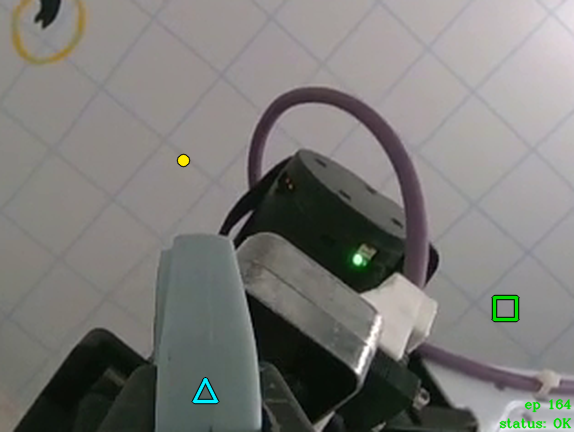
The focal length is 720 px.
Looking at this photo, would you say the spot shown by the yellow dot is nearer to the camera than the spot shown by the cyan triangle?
No.
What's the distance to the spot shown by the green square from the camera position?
~78.5 centimeters.
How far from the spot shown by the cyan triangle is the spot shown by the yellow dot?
~63.4 centimeters.
